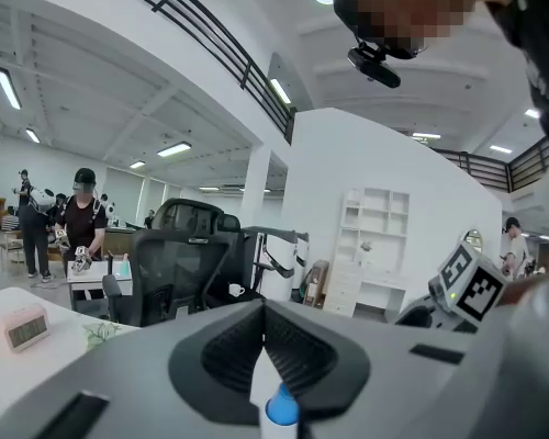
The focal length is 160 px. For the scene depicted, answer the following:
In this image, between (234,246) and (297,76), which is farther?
(297,76)

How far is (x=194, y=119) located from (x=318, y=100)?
4322 mm

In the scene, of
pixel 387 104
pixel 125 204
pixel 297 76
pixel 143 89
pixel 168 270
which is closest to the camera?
pixel 168 270

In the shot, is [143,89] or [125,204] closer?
[143,89]

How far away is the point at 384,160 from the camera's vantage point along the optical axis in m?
2.383

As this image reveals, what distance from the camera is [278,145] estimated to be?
108.62 inches

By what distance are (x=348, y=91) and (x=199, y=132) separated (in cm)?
506.3

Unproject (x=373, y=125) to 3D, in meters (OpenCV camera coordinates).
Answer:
(1.788, -1.647, 2.512)

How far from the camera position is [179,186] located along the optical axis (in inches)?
203.87

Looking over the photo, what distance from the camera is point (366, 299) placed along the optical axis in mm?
2350

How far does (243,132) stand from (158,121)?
1392 mm

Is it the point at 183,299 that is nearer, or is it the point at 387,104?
the point at 183,299

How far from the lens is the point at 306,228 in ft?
9.231

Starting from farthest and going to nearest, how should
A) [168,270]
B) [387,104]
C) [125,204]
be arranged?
[387,104]
[125,204]
[168,270]

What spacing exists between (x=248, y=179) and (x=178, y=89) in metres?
1.527

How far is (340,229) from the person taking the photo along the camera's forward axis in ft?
7.912

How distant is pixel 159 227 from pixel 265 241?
48.40 inches

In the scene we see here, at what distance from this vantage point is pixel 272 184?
4.944m

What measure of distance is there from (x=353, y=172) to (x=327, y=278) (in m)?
1.734

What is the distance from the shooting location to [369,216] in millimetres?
2335

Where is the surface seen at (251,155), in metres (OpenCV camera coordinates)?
(-0.348, -1.025, 2.511)

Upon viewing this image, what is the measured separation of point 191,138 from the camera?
2.770m

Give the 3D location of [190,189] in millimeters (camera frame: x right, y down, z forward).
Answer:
(-2981, -1086, 5401)
